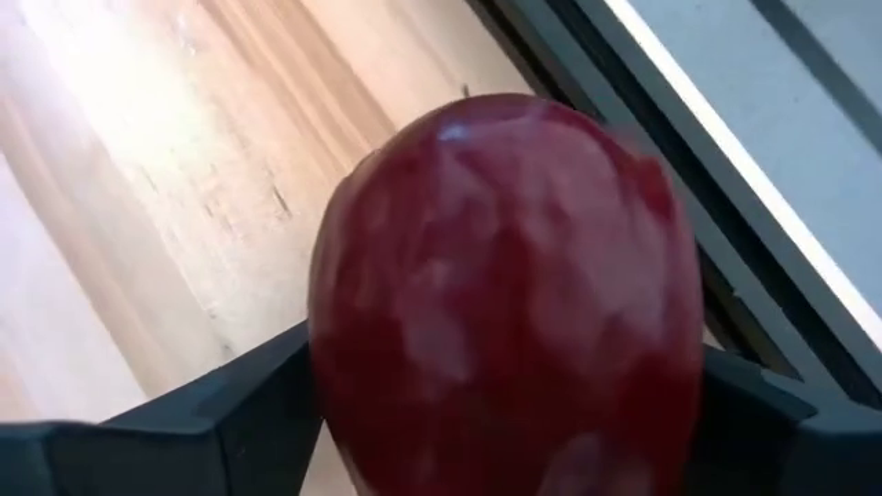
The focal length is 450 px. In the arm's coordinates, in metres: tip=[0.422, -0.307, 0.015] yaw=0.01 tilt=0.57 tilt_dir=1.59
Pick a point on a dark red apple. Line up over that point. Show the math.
Dark red apple: at (503, 298)
Going straight down, the gripper lands at: (482, 325)
Offset right in the image ~ -0.002 m
Offset up in the image ~ 0.001 m
Image right, in the arm's axes = (cos(yaw), sin(yaw)) = (cos(0.01), sin(0.01)) = (1.000, 0.010)
Image up, in the arm's axes = (-sin(yaw), cos(yaw)) = (-0.010, 1.000)
Move = offset right * image right + offset up * image up = -0.002 * (1.000, 0.010) + 0.001 * (-0.010, 1.000) = (-0.002, 0.001) m
New position = tip + move = (0.422, -0.307) + (-0.002, 0.001) = (0.420, -0.306) m
Distance to move = sqrt((-0.002)**2 + 0.001**2) = 0.002 m
Already lined up (within 0.02 m)? 0.002 < 0.02, so yes
